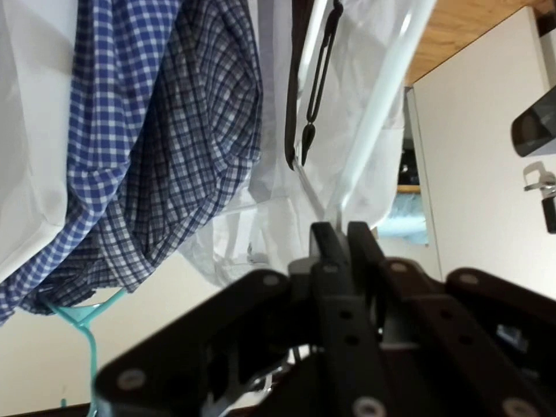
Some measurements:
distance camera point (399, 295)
11.7 cm.
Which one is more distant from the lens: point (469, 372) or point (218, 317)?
Point (218, 317).
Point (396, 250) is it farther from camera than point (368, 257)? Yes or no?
Yes.
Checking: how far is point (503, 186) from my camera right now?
268.3 cm.
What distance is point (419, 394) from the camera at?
8.3 cm.
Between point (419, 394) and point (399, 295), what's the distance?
3.6 cm.
